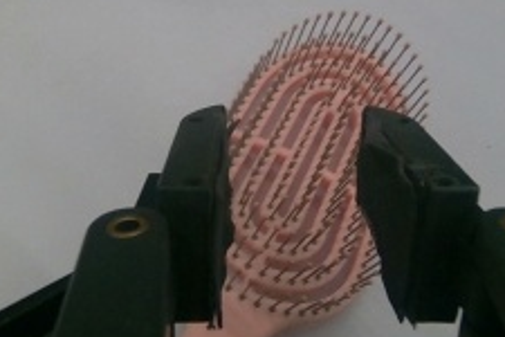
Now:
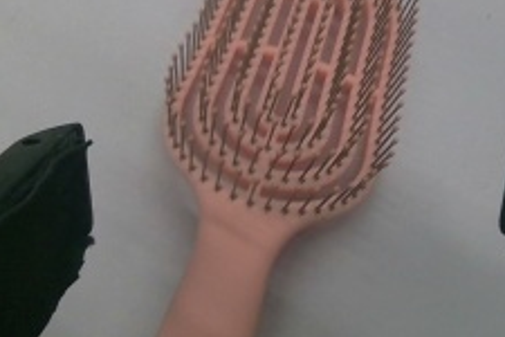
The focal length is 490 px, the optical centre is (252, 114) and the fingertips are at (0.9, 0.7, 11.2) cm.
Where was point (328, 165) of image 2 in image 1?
[318, 271]
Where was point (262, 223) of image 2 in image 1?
[250, 317]
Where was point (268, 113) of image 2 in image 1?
[272, 212]
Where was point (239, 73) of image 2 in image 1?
[252, 168]
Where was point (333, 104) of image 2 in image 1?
[332, 212]
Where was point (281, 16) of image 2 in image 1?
[299, 121]
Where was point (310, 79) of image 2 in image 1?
[315, 185]
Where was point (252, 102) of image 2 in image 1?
[260, 198]
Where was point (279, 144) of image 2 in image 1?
[278, 244]
